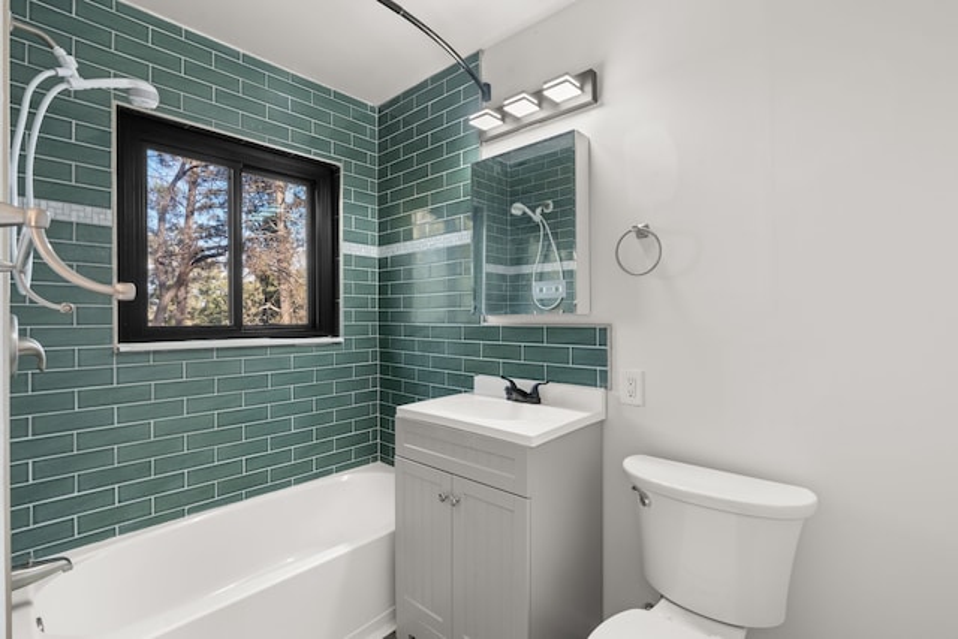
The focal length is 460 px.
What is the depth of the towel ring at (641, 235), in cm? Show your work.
Opposite edges: (637, 223), (637, 277)
Physical size ≈ 20.1 cm
Apparent size = 277 − 223 = 54 px
Depth = focal length × physical size / apparent size = 460 × 20.1 / 54 = 171.2 cm
